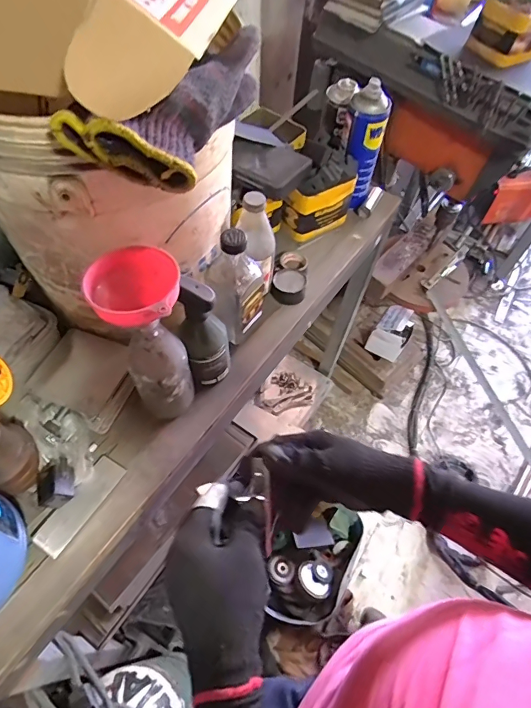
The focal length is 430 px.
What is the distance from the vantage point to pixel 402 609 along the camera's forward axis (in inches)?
54.83

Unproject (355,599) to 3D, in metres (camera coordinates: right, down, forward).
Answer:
(0.287, 0.784, 1.385)

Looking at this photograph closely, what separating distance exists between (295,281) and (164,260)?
0.906ft

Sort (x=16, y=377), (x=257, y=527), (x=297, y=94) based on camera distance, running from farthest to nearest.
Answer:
1. (x=297, y=94)
2. (x=16, y=377)
3. (x=257, y=527)

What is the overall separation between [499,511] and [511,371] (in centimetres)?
178.4

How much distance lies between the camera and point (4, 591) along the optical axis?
0.430 metres

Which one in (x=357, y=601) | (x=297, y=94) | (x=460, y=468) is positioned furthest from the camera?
(x=297, y=94)

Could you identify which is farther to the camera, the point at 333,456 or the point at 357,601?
the point at 357,601

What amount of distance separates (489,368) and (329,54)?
1.426 m

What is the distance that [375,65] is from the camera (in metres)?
1.018

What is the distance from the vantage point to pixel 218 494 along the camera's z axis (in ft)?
1.398

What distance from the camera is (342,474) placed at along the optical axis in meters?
0.431

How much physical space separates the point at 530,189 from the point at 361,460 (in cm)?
210.2

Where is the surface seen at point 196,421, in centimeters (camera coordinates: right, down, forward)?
(-8.8, 8.6, 55.4)

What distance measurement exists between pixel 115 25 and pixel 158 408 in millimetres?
371

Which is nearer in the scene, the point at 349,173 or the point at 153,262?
the point at 153,262

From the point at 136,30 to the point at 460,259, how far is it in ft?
4.364

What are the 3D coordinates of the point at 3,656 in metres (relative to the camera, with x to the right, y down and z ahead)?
(-0.252, 0.290, 0.416)

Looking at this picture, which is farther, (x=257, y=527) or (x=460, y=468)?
(x=460, y=468)

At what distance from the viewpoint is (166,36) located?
262 mm

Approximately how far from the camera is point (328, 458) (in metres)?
0.433

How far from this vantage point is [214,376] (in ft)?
1.845

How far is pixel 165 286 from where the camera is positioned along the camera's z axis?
16.63 inches
